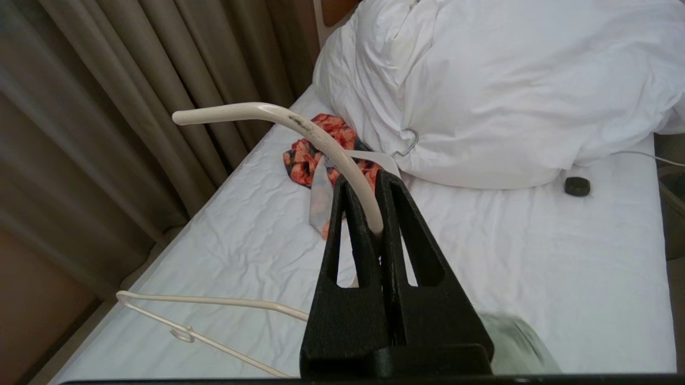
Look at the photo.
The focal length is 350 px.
- How far back from pixel [578, 283] is pixel [42, 355] along the optical axis?
- 71.6 centimetres
- Distance of pixel [578, 283] relative to pixel [587, 68]?
- 50.9 centimetres
- Of pixel [38, 251] and pixel [285, 156], is the latter farther from the camera?
- no
